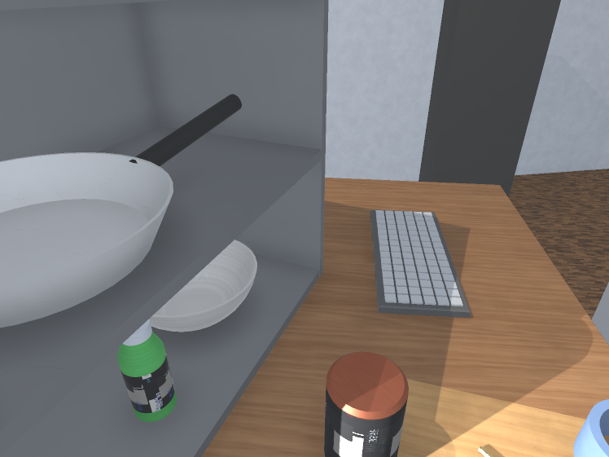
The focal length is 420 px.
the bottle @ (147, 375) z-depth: 41.8 cm
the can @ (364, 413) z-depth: 35.0 cm
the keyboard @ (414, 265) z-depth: 69.2 cm
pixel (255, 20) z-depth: 53.3 cm
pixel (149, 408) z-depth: 44.0 cm
